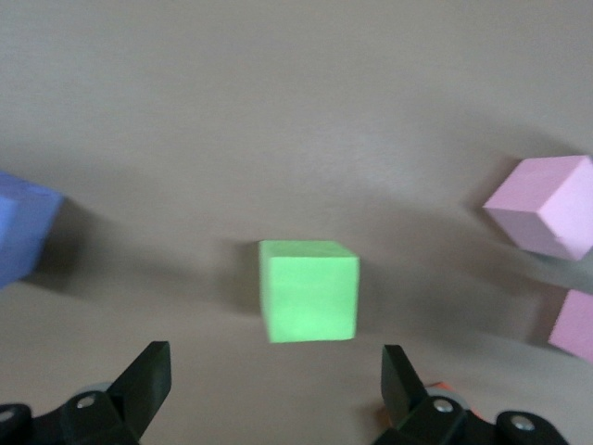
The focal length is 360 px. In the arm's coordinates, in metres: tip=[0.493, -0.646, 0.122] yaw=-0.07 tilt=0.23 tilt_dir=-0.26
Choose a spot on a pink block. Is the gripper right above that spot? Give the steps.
Pink block: pixel (542, 206)
Going straight down, the gripper lands at: (251, 284)
Error right in the image ≈ 0.215 m
Error up in the image ≈ 0.060 m
Image right, in the arm's axes = (cos(yaw), sin(yaw)) = (cos(-0.07), sin(-0.07)) = (0.998, -0.070)
Image up, in the arm's axes = (-sin(yaw), cos(yaw)) = (0.070, 0.998)
Move = error right * image right + error up * image up = 0.215 * (0.998, -0.070) + 0.060 * (0.070, 0.998) = (0.219, 0.045) m
Goal = tip + move = (0.493, -0.646) + (0.219, 0.045) = (0.712, -0.601) m
Distance to move = sqrt(0.219^2 + 0.045^2) = 0.224 m
Lined up (within 0.02 m)? 0.224 >= 0.02, so no
